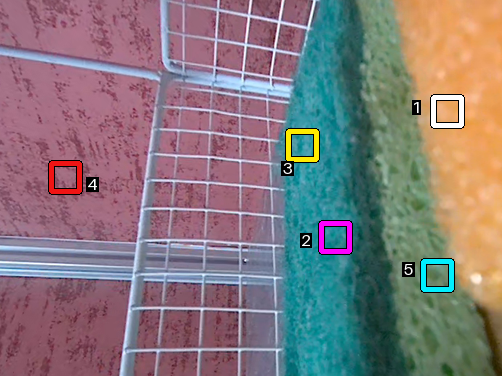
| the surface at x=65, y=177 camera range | 20.8 in. |
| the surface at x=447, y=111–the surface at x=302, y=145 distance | 2.6 in. |
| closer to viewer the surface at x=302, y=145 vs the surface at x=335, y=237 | The surface at x=335, y=237. |
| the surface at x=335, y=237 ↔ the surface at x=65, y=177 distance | 18.7 in. |
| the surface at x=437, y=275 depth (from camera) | 3.1 in. |
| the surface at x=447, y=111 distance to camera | 2.7 in. |
